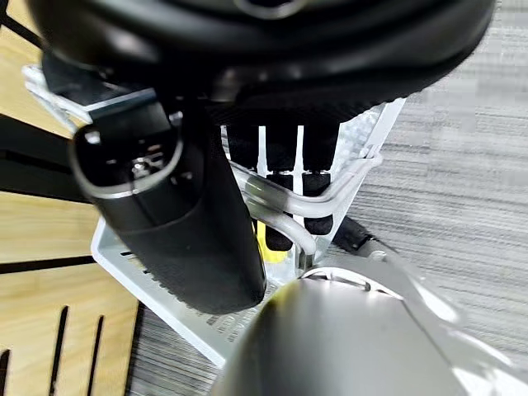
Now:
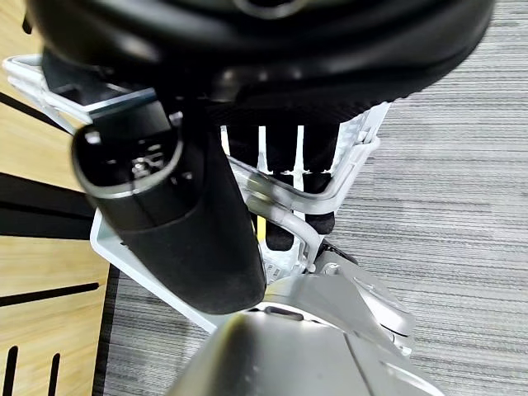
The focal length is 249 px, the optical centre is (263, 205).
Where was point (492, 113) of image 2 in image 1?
out of view
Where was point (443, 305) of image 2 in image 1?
[486, 307]
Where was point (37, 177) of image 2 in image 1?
hidden
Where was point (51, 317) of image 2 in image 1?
[98, 281]
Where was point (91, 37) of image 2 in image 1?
on the gripper
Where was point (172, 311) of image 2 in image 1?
hidden
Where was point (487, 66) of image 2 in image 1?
out of view
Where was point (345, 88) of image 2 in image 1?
on the gripper
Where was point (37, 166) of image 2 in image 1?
hidden
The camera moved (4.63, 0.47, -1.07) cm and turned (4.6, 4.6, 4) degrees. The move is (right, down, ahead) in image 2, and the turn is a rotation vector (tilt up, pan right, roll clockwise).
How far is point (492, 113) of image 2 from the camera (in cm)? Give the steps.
Same point in image 1: out of view, so can't triangulate
Estimated depth ≈ 57.9 cm
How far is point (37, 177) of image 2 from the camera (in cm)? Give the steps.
Same point in image 1: hidden, so can't triangulate
Estimated depth ≈ 43.3 cm
